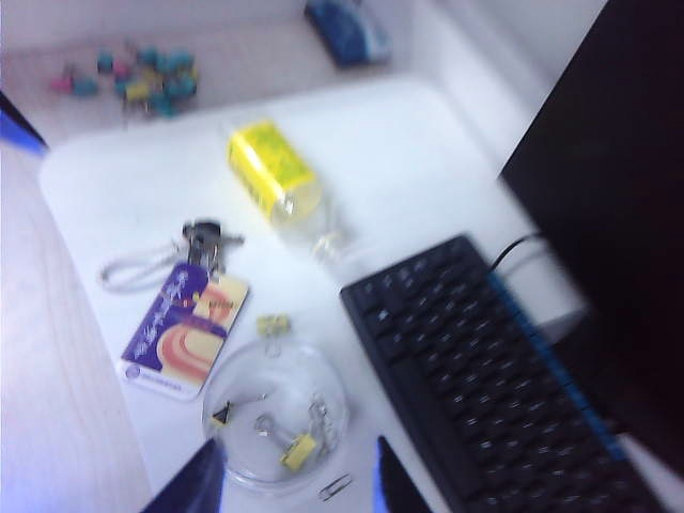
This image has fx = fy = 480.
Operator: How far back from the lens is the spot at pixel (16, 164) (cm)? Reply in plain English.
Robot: Measured from the camera, the spot at pixel (16, 164) is 54 centimeters away.
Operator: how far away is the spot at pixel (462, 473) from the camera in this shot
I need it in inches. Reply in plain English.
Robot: Along the camera's viewing axis, the spot at pixel (462, 473) is 15 inches out.
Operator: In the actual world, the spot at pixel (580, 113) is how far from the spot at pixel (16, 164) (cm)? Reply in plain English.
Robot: The estimated distance from the spot at pixel (16, 164) to the spot at pixel (580, 113) is 56 centimeters.
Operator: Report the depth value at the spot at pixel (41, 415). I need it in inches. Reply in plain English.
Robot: The distance from the camera to the spot at pixel (41, 415) is 16 inches.
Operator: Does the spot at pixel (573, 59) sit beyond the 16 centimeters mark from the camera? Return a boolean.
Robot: True
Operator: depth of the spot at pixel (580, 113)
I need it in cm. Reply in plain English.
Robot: The spot at pixel (580, 113) has a depth from the camera of 35 centimeters.
